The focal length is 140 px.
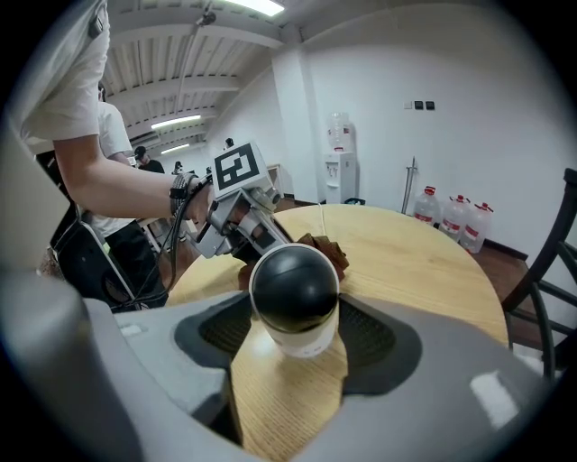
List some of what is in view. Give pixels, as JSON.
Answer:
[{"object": "cloth", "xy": [326, 248]}]

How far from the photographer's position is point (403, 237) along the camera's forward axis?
0.247 metres

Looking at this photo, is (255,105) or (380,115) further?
(255,105)

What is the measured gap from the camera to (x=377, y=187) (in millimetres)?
1476

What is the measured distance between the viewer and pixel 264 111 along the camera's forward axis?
83.30 inches

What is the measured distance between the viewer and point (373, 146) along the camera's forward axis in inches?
50.54

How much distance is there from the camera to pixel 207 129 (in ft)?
13.827

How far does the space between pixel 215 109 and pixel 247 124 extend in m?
2.238

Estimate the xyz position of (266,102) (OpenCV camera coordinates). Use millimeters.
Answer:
(-457, -2353, 1983)

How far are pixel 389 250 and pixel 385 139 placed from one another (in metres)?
1.614

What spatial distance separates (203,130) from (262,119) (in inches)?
150.84

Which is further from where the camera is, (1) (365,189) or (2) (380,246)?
(1) (365,189)

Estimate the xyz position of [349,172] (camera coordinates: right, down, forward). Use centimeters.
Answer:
(68.7, -65.3, 146.1)

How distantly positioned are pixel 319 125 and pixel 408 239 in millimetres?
1956

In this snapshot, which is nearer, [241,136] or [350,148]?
[350,148]

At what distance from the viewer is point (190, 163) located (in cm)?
452.0

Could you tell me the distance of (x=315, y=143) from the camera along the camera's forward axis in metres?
1.643

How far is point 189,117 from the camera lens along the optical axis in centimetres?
235.1
